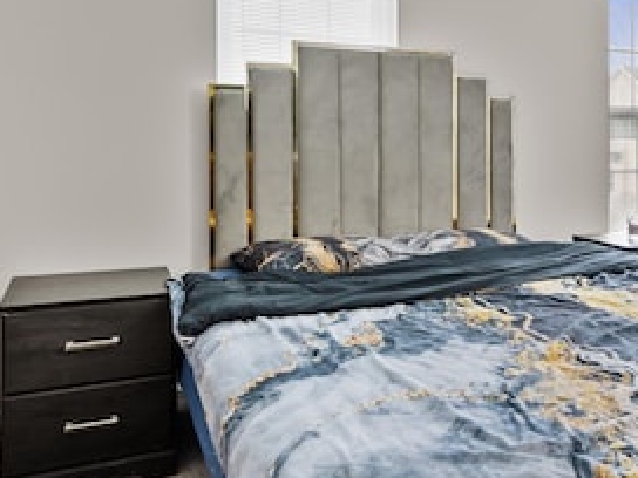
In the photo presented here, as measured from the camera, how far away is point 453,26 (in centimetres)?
334

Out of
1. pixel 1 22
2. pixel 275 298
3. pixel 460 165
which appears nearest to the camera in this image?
pixel 275 298

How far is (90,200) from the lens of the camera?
2.90 meters

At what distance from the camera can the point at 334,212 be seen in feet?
9.96

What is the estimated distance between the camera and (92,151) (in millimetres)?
2879

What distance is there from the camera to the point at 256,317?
2.07m

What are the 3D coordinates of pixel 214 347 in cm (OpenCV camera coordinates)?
(-26, 28, 189)

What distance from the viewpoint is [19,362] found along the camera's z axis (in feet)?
7.52

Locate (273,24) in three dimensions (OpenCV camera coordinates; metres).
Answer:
(-0.20, -1.00, 3.08)

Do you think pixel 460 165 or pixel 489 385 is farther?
pixel 460 165

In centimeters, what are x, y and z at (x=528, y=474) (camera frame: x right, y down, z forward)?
(34, 37, 110)

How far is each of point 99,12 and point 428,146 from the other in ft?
5.07

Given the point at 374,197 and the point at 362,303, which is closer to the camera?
the point at 362,303

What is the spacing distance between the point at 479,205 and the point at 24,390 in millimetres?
2060

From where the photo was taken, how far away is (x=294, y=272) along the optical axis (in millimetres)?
2540

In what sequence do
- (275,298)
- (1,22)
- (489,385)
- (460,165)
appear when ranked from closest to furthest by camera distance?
(489,385), (275,298), (1,22), (460,165)

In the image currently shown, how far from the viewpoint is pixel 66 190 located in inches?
113

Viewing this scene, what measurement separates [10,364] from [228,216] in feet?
3.25

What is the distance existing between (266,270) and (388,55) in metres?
1.19

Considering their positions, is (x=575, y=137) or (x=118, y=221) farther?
(x=575, y=137)

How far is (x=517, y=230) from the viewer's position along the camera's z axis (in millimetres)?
3618

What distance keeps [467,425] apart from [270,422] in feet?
1.22

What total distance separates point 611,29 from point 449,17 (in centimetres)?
117
